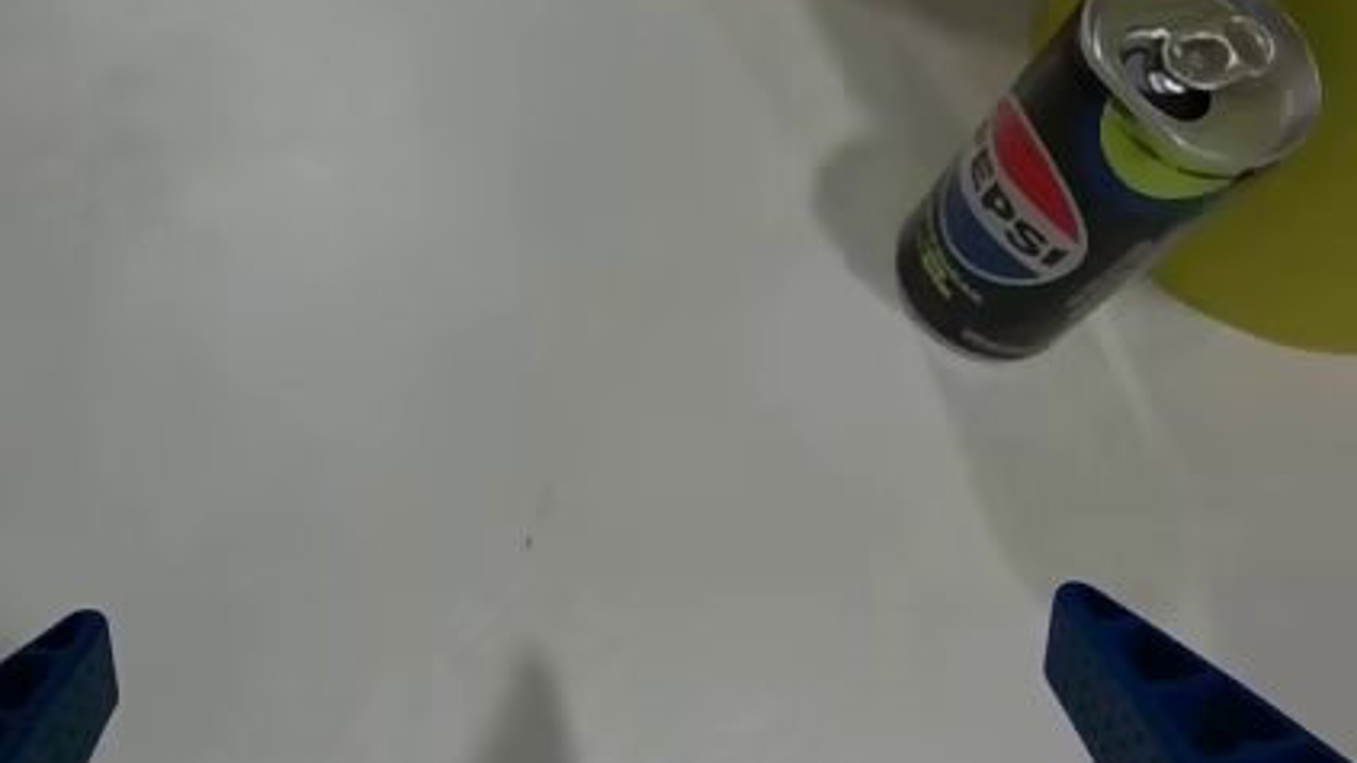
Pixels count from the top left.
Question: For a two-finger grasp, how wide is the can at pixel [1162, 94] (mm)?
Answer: Just about 49mm.

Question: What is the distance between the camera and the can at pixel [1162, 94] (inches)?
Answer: Maybe 9.9in.

